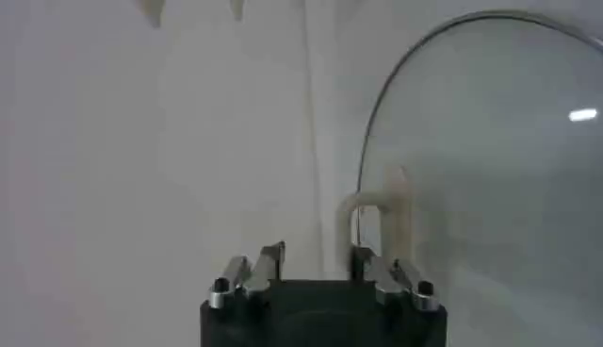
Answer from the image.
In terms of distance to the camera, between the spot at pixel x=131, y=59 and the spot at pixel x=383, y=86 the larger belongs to the spot at pixel x=131, y=59.
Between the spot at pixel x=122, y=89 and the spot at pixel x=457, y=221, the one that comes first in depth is the spot at pixel x=457, y=221.
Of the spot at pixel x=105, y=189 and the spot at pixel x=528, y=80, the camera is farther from the spot at pixel x=105, y=189.
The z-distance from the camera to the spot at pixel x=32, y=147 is 478 mm.
